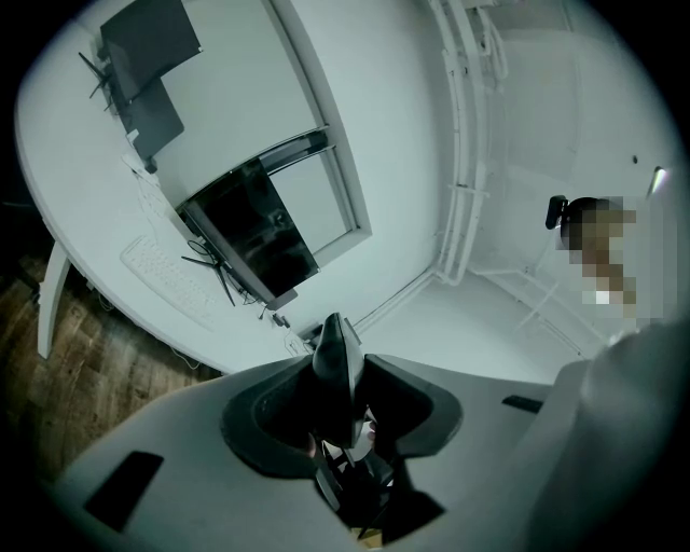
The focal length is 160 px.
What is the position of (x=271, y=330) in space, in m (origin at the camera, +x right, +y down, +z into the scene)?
(-0.421, 0.330, 0.914)

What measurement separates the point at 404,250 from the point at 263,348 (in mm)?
1510

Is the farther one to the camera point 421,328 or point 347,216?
point 421,328

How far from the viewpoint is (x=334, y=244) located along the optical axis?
1329 mm

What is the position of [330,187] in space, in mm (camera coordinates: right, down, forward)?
(-77, -641, 1092)

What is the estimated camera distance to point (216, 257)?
2.195ft

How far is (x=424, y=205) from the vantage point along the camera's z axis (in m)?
1.425

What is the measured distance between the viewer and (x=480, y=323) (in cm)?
163.6

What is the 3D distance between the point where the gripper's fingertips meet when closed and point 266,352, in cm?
77.3

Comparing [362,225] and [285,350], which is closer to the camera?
[285,350]

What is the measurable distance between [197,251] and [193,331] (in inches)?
16.28

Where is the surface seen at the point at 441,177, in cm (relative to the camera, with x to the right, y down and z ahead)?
(101.1, -99.4, 135.0)

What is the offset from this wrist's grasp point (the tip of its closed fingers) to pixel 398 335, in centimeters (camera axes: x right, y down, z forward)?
(70.3, 69.5, 179.3)

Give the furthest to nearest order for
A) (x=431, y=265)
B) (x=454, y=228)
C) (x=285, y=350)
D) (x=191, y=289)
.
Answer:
(x=431, y=265), (x=454, y=228), (x=285, y=350), (x=191, y=289)

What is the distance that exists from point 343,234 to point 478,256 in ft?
6.628

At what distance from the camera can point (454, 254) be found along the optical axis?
67.55 inches

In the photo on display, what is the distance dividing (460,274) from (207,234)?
7.830 ft

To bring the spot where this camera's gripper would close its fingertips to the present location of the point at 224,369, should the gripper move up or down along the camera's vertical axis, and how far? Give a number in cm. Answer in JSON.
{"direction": "down", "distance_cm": 24.1}

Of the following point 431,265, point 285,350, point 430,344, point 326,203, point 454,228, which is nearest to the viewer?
point 285,350

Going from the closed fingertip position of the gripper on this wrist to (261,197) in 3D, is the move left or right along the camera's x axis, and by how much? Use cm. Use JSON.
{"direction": "left", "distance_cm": 31.5}

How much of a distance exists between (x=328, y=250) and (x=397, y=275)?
35.74 inches

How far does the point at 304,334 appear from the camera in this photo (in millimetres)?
1476

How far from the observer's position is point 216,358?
15.42 inches

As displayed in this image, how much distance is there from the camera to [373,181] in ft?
3.382

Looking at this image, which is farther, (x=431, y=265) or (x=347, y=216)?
(x=431, y=265)

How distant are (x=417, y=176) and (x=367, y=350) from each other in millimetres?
1949

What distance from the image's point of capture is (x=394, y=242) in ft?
4.800
